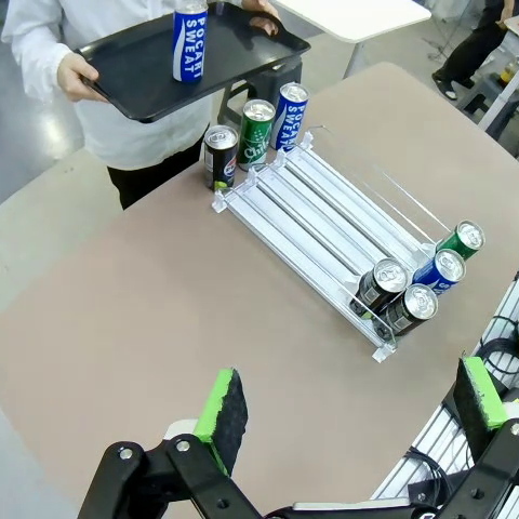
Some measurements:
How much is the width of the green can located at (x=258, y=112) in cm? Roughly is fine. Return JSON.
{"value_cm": 5}
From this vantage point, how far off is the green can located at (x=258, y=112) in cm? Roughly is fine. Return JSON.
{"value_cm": 59}
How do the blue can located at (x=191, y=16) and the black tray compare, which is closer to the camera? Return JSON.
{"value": "blue can"}
